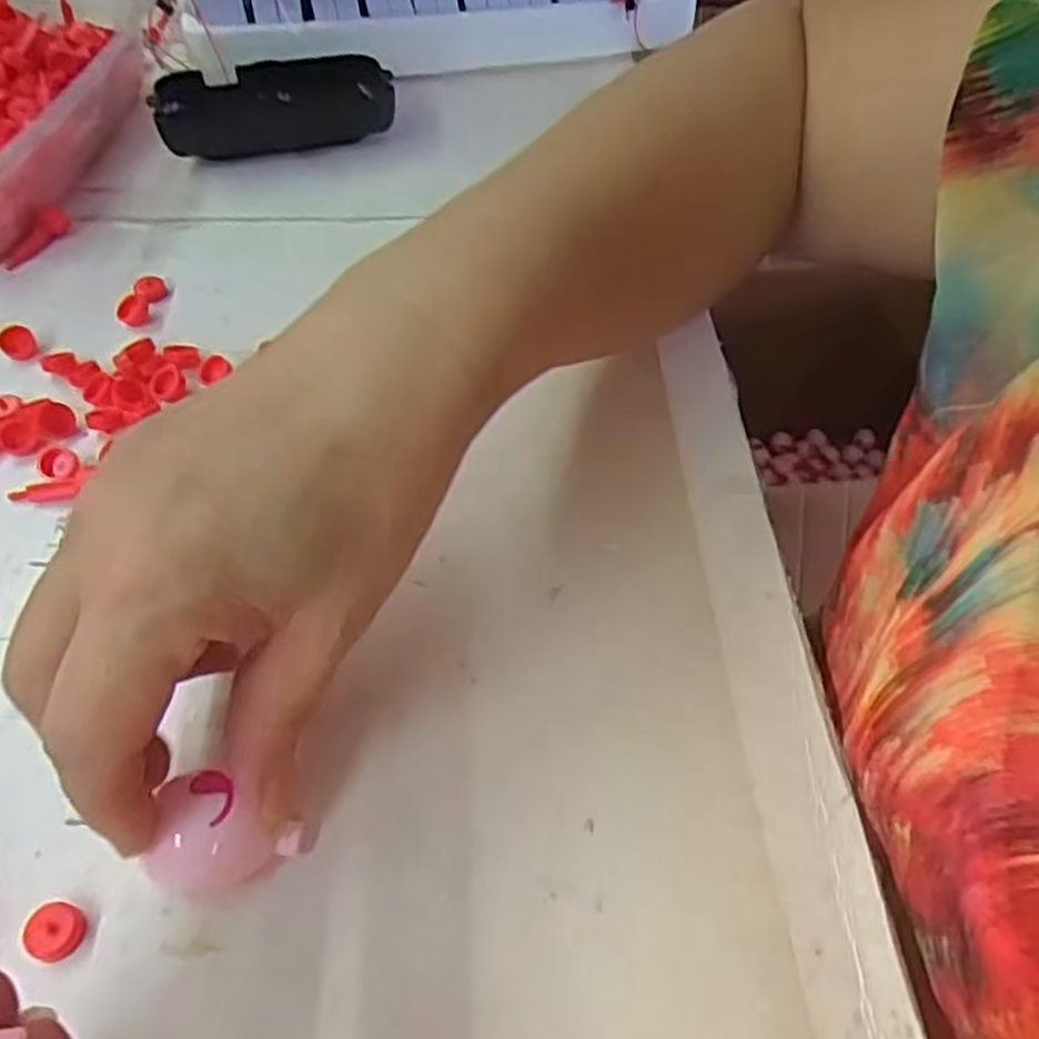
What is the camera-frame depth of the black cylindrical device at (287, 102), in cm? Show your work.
Edges: (153, 120), (394, 92)
Physical size parallel to the image plane ≈ 12.0 cm
Size in pixels = √((394 - 153)² + (120 - 92)²) = 243 px
Focal length ≈ 840 px
Distance from the camera = focal length · physical size / size in pixels = 840 · 12.0 / 243 = 41.5 cm
